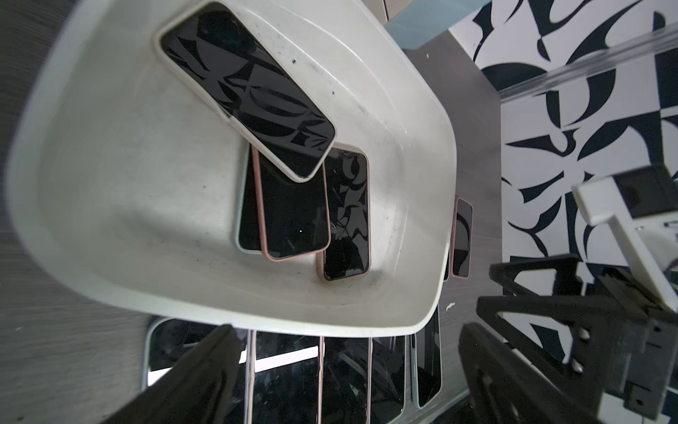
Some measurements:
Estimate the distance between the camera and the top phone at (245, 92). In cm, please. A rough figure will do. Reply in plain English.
I'd say 20 centimetres.
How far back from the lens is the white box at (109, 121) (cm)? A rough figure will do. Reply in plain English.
I'd say 17 centimetres.
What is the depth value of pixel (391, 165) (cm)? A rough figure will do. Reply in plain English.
Its depth is about 36 centimetres.
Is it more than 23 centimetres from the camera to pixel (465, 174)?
yes
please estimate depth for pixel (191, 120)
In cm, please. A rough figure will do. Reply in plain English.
It's roughly 20 centimetres from the lens.
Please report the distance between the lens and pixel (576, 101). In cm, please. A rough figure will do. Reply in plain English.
Its depth is about 61 centimetres.
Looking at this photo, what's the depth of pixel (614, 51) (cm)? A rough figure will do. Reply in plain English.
It's roughly 55 centimetres from the lens.
